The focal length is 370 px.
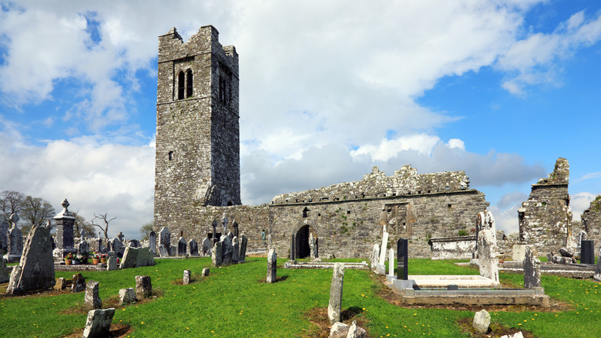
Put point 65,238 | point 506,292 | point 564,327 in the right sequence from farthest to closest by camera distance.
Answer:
point 65,238
point 506,292
point 564,327

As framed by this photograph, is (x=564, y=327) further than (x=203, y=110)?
No

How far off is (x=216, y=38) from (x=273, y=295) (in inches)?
1153

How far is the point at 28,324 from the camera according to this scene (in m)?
8.10

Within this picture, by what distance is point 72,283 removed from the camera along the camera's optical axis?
11.5 meters

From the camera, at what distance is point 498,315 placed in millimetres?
8961

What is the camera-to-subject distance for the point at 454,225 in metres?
20.6

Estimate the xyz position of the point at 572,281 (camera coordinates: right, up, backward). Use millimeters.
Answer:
(9057, -3728, -12430)

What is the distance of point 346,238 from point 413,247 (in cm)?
418

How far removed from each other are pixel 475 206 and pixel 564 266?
5.85 meters

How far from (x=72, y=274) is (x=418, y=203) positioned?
1758cm

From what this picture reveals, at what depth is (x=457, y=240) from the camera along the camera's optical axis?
19.3 m

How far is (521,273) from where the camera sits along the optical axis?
13.6 m

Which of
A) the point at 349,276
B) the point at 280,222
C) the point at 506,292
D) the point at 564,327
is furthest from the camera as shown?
the point at 280,222

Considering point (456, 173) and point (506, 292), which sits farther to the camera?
point (456, 173)

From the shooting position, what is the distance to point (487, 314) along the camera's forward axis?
317 inches

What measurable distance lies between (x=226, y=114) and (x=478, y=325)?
30641 millimetres

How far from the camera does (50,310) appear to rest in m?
9.16

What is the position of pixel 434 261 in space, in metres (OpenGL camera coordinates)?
(6.56, -4.50, -18.25)

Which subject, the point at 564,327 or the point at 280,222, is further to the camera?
the point at 280,222

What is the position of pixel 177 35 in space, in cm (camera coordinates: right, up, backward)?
(-1178, 1275, -3584)

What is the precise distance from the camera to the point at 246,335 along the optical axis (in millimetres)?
7645

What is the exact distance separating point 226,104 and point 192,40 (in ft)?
21.2
